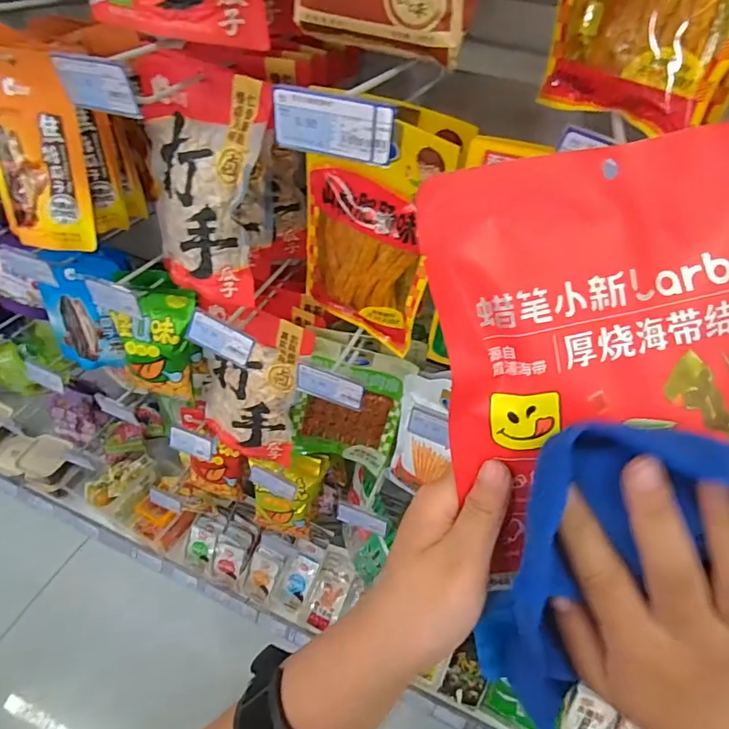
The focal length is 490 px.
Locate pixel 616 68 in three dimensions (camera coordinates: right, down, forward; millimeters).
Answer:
(195, -228, 382)

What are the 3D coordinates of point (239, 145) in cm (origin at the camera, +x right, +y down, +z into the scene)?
(-13.2, -23.2, 52.4)

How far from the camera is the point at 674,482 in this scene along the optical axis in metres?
0.18

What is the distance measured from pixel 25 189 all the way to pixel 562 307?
625 mm

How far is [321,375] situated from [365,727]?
0.35m

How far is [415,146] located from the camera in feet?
1.49

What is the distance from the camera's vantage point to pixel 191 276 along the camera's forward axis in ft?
2.04

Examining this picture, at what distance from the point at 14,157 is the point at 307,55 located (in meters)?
0.35

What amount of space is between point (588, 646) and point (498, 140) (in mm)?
362

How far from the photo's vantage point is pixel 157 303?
69.2 centimetres

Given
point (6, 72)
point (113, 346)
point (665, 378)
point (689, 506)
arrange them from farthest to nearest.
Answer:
point (113, 346), point (6, 72), point (665, 378), point (689, 506)

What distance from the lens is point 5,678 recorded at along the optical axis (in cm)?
129.8

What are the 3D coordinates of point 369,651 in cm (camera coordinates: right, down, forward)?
(0.2, 13.2, 22.8)

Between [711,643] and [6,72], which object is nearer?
[711,643]

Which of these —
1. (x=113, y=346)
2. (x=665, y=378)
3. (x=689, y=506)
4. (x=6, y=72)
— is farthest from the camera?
(x=113, y=346)

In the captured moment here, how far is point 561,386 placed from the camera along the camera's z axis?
8.03 inches

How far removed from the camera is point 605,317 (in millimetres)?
204

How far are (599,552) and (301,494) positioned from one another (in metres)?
0.70

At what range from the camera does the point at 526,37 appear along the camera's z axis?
596mm

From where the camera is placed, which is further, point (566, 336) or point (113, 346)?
point (113, 346)

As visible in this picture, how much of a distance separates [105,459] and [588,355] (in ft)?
4.74

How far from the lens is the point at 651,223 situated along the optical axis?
0.20m
